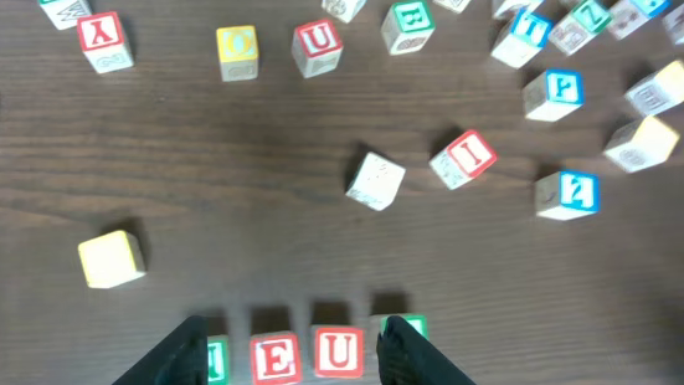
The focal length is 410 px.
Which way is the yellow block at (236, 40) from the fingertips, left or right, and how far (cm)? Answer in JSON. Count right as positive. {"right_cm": -4.1}
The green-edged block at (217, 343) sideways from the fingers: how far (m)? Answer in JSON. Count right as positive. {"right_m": -0.046}
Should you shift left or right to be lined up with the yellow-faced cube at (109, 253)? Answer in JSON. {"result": "left"}
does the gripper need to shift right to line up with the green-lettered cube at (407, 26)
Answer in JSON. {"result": true}
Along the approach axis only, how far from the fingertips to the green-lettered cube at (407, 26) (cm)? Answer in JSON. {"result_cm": 28.6}
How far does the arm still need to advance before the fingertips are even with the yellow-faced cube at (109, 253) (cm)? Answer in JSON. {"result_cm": 14.9}
